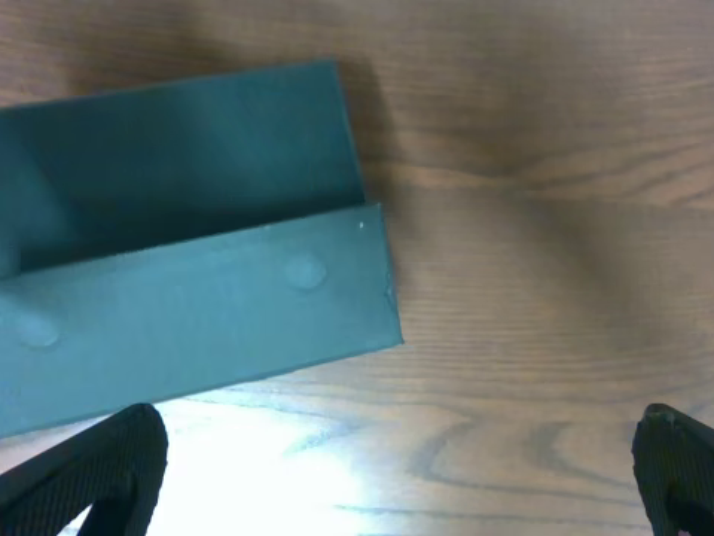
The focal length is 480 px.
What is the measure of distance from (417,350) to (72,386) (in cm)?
22.4

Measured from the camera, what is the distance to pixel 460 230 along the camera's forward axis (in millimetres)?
380

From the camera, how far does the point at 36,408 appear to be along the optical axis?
237mm

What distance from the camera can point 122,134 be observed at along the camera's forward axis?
28.5 centimetres

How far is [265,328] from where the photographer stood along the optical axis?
0.242m

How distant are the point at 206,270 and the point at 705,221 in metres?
0.408

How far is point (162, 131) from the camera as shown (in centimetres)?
28.6

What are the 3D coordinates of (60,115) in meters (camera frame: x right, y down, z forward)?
(-0.167, -0.086, 0.285)

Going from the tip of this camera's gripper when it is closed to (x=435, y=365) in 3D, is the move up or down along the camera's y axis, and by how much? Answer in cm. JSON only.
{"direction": "down", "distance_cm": 4.1}

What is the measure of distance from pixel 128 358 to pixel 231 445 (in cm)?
14.9

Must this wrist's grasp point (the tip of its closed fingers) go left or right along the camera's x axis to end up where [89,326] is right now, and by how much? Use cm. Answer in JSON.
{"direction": "left", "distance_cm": 12.8}

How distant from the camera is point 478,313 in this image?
37.5 cm

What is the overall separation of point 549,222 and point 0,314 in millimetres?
357

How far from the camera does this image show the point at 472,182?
38.4 cm

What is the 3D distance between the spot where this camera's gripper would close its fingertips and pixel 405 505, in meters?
0.303

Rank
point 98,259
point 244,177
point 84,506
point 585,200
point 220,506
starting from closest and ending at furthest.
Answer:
1. point 84,506
2. point 98,259
3. point 244,177
4. point 220,506
5. point 585,200

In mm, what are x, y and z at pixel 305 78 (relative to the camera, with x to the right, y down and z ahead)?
(-30, -113, 291)

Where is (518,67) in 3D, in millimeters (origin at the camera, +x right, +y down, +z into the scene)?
(136, -169, 394)

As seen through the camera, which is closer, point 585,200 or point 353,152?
point 353,152

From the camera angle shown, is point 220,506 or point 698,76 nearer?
point 220,506

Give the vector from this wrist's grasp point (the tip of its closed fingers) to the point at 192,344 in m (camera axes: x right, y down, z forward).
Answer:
(-0.086, 0.002, 0.144)

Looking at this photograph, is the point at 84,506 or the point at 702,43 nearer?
the point at 84,506

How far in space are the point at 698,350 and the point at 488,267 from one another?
19.5 centimetres

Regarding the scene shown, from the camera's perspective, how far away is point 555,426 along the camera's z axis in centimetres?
37.1

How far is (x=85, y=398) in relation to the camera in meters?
0.239

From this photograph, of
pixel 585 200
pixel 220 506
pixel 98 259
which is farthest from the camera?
pixel 585 200

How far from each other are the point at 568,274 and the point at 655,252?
0.266 ft
